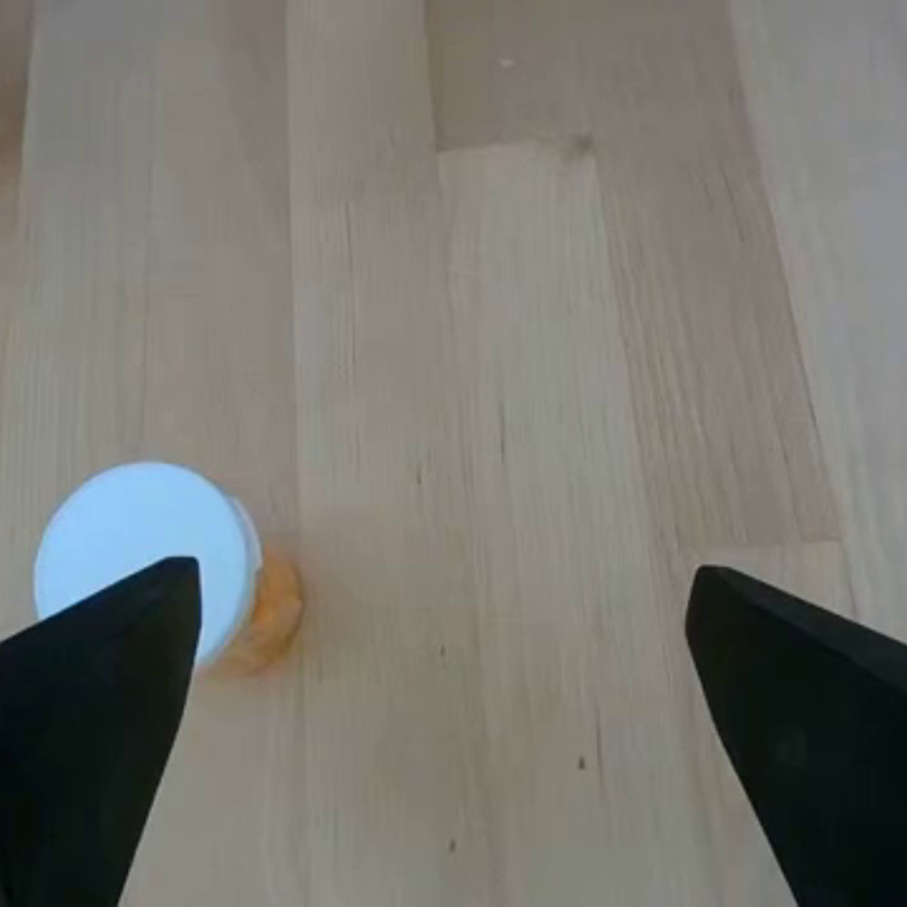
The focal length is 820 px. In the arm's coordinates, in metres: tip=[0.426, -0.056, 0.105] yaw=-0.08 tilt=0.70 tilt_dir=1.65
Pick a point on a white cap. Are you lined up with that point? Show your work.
White cap: pixel (149, 512)
Spot straight below the gripper: (469, 676)
Error right in the image ≈ -0.061 m
Error up in the image ≈ 0.028 m
Image right, in the arm's axes = (cos(yaw), sin(yaw)) = (cos(-0.08), sin(-0.08)) = (0.997, -0.080)
Image up, in the arm's axes = (-sin(yaw), cos(yaw)) = (0.080, 0.997)
Move = error right × image right + error up × image up = -0.061 × (0.997, -0.080) + 0.028 × (0.080, 0.997) = (-0.059, 0.033) m
Target = tip + move = (0.426, -0.056) + (-0.059, 0.033) = (0.367, -0.023) m
Length of the move = √((-0.059)² + 0.033²) = 0.068 m
Lined up (within 0.02 m)? 0.068 ≥ 0.02, so no
